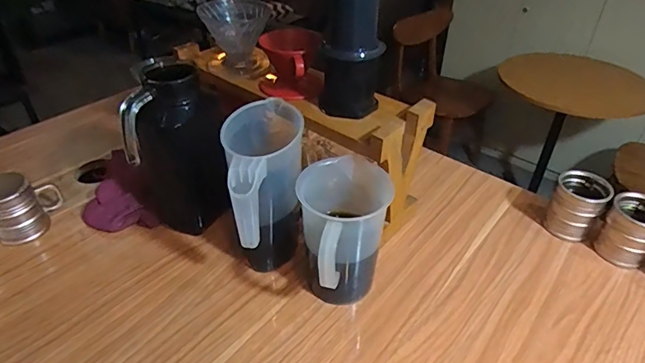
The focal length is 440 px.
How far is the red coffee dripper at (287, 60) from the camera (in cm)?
65.3
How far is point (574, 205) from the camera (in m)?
0.66
